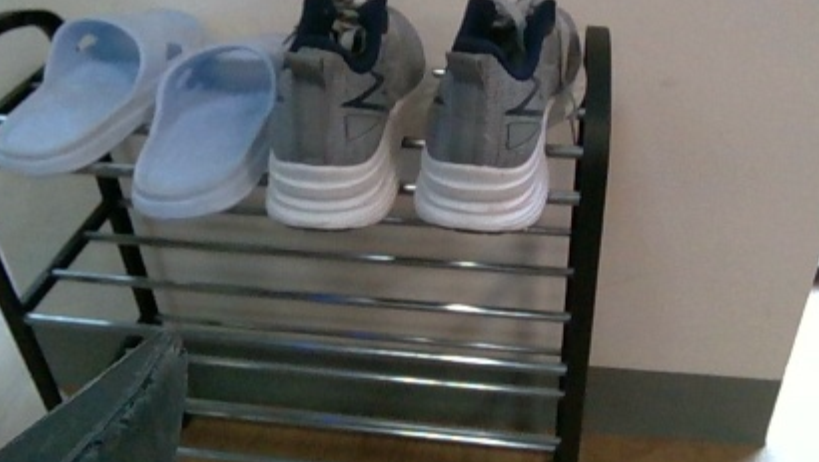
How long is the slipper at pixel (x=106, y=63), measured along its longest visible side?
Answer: Approximately 142 millimeters
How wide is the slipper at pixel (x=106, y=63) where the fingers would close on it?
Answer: Approximately 82 millimeters
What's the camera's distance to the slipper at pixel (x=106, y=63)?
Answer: Approximately 573 millimeters
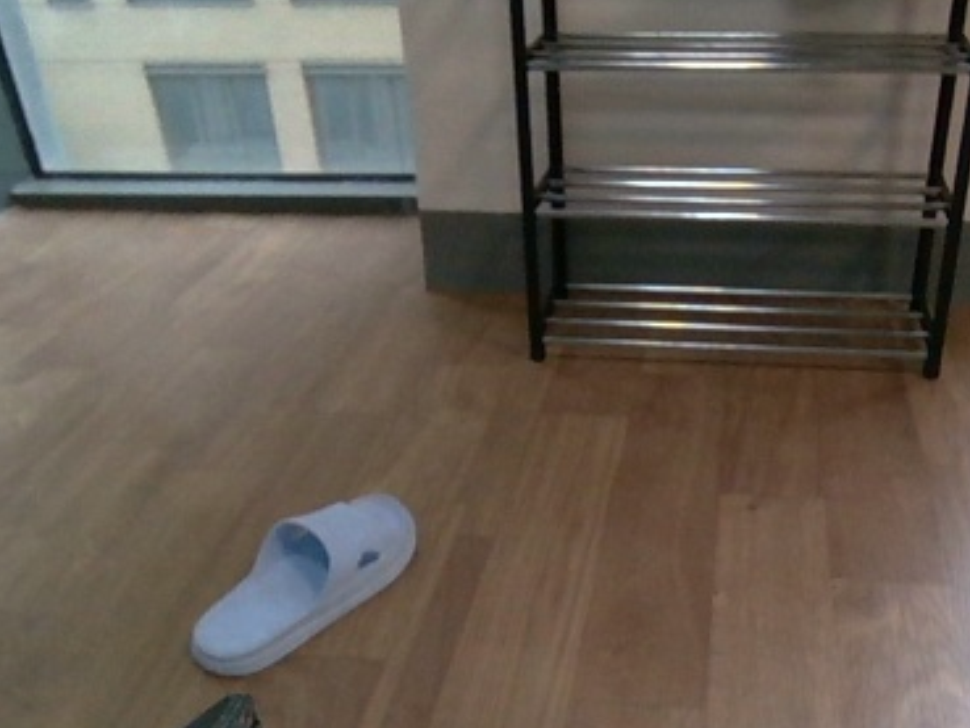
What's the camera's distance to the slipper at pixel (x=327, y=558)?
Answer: Approximately 893 millimeters
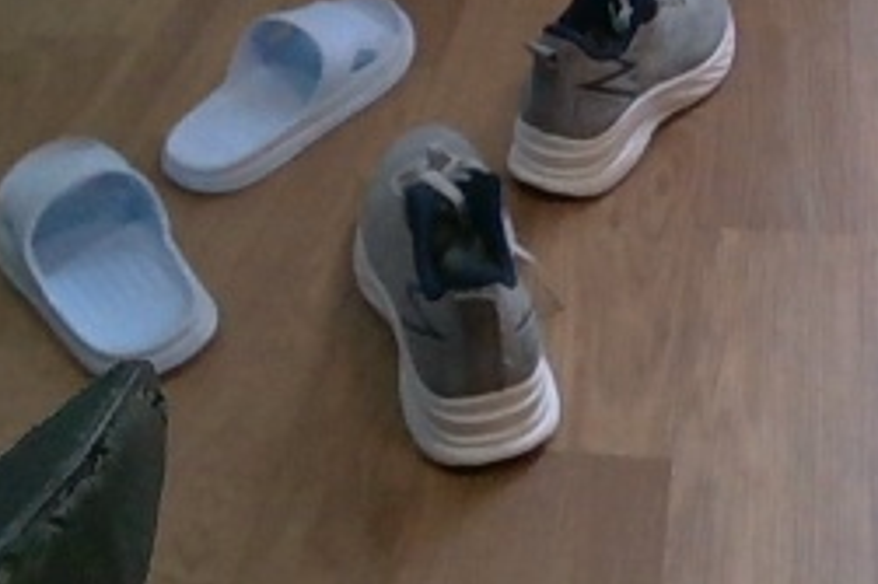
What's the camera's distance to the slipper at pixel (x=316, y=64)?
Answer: Approximately 1009 millimeters
